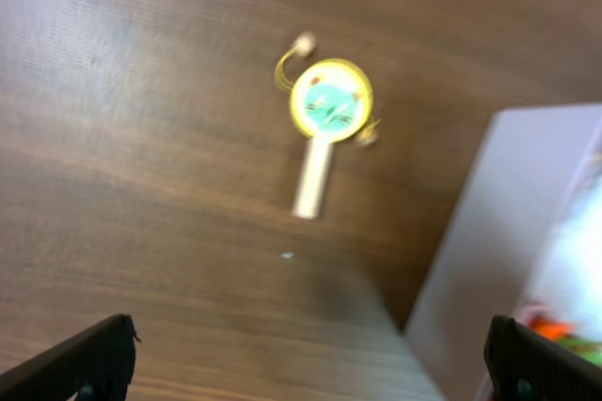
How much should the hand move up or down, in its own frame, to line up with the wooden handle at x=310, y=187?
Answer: Down by 0.9 in.
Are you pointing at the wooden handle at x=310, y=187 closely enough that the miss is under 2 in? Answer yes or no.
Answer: Yes.
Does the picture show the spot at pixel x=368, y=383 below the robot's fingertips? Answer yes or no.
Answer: Yes.
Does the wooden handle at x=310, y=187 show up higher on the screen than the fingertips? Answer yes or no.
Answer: Yes.
